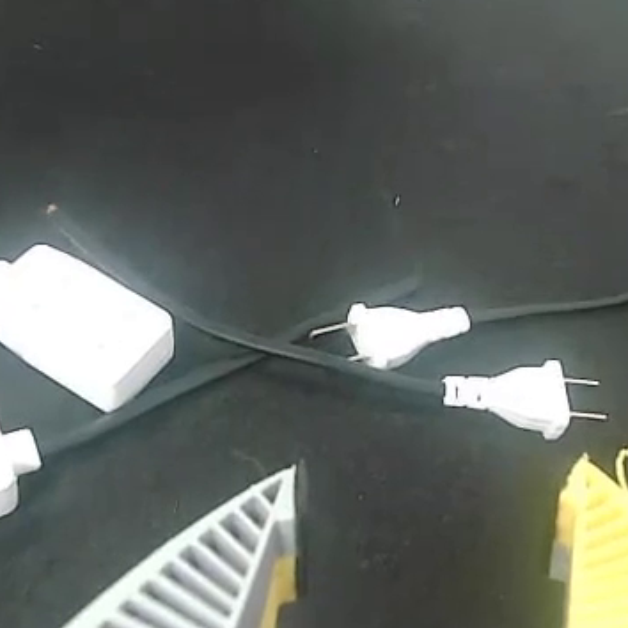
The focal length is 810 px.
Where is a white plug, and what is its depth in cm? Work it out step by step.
Position in the image: (522, 396)
Edge pixels: (518, 367), (528, 428)
Size in pixels = √((528 − 518)² + (428 − 367)²) = 62 px
Actual size ≈ 1.9 cm
Depth = focal length × actual size ÷ size in pixels = 810 × 1.9 ÷ 62 = 24.8 cm
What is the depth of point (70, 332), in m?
0.220
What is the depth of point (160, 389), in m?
0.232
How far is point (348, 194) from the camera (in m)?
0.292
